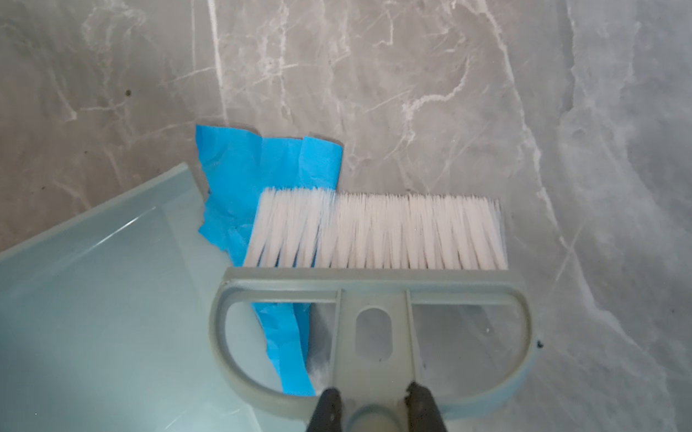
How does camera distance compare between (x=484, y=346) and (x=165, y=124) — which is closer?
(x=484, y=346)

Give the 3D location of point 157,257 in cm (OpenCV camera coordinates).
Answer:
(-7.9, 1.6, 16.6)

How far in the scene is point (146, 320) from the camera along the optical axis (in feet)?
0.532

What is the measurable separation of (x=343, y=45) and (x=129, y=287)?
13.7 cm

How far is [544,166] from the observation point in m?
0.163

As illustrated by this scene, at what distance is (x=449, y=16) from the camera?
0.576 feet

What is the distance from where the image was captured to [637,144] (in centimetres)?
16.2

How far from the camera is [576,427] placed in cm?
14.8

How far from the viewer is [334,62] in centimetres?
17.5

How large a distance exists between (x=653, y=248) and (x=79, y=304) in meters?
0.245

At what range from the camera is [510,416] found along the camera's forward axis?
0.149 m

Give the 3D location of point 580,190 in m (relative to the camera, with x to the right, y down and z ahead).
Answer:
(0.107, -0.011, 0.161)

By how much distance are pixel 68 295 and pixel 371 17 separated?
175mm

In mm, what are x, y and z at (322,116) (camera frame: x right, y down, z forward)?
(-10, -44, 171)

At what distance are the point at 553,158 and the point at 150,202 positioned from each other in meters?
0.181

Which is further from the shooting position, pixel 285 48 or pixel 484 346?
pixel 285 48

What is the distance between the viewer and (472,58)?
0.172m

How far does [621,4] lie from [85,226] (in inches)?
10.64

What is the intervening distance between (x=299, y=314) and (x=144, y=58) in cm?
13.2

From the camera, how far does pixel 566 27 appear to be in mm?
172
